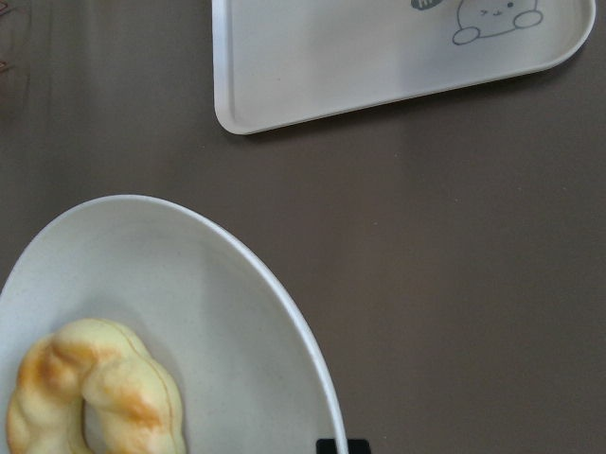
viewer distance to the donut at <96, 388>:
17.5 cm.
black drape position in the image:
Black drape not visible.
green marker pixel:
Not in this picture.
range to the spot at <175, 280>:
18.5 cm.
